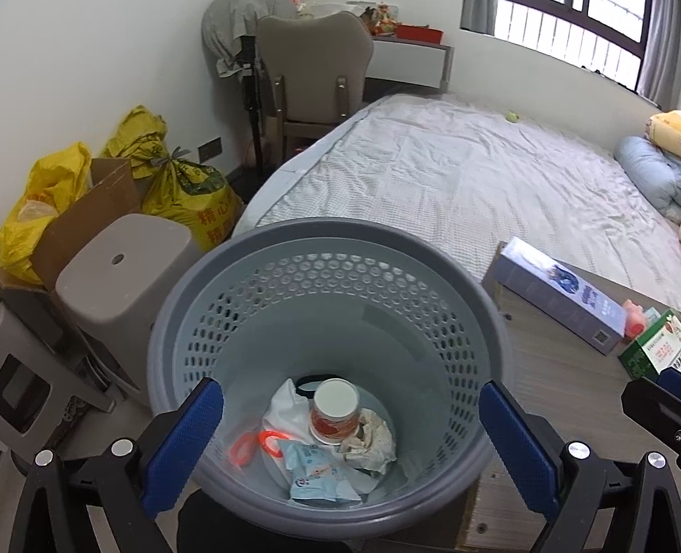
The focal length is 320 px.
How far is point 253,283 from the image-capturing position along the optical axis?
0.31 m

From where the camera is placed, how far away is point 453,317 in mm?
278

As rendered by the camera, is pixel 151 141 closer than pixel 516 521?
No

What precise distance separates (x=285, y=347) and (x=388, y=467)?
20.5cm

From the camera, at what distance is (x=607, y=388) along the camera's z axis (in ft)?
0.66

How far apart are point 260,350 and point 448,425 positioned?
221 millimetres

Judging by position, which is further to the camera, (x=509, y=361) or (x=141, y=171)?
(x=141, y=171)

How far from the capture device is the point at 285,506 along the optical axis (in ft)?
0.43

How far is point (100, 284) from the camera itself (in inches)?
18.94

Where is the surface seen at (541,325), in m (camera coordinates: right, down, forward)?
(0.187, 0.044, 0.254)

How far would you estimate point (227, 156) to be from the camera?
155.7 cm

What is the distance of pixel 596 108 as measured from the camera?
3.690ft

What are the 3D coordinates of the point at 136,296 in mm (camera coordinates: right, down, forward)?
(-349, 30, 469)

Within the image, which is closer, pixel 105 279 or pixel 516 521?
pixel 516 521

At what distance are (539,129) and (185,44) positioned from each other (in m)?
1.60

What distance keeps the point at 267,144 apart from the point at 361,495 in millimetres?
1466

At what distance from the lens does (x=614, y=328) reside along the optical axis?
0.21 meters

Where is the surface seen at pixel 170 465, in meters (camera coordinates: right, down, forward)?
(-0.047, 0.051, 0.068)

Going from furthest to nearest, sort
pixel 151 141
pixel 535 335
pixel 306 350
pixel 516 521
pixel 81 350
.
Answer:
1. pixel 151 141
2. pixel 81 350
3. pixel 306 350
4. pixel 535 335
5. pixel 516 521

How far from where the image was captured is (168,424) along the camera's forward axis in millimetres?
77

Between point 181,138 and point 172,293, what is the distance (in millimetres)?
1310

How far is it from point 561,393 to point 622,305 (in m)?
0.18

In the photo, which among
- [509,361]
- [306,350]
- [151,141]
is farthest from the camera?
[151,141]
